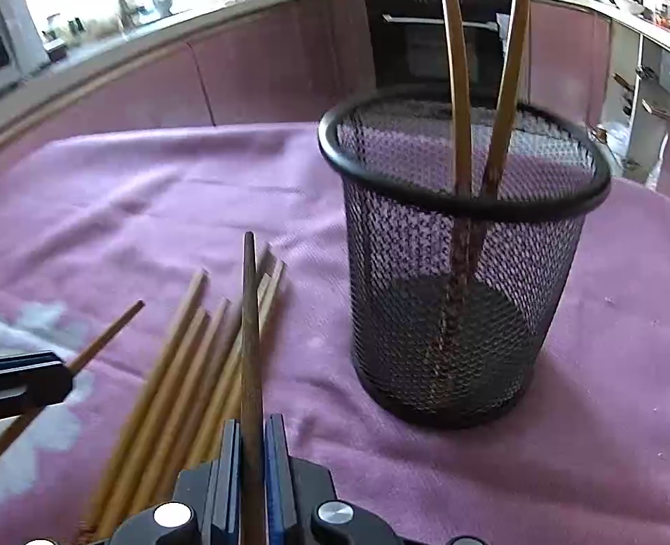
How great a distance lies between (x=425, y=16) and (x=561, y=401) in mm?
2163

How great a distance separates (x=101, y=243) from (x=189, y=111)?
0.801 m

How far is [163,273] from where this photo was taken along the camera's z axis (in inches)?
8.83

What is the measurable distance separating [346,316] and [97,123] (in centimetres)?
72.6

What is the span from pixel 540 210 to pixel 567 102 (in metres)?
2.282

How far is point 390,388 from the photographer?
0.492 ft

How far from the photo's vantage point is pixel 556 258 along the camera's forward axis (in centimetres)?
10.2

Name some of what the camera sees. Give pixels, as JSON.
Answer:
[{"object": "mesh cup", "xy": [463, 290]}]

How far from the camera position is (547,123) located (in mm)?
129

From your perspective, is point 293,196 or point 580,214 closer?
point 580,214

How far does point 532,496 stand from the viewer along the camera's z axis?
12.1 cm

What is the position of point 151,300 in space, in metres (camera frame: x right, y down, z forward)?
(-0.095, 0.014, 0.209)

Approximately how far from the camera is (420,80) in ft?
6.820

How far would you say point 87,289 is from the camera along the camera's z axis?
0.221m

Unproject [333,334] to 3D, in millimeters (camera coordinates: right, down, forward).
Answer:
(0, 26, 184)

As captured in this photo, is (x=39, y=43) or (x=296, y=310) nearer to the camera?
(x=296, y=310)

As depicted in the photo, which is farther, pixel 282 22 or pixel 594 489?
pixel 282 22

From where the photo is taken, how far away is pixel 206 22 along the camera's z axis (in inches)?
37.03
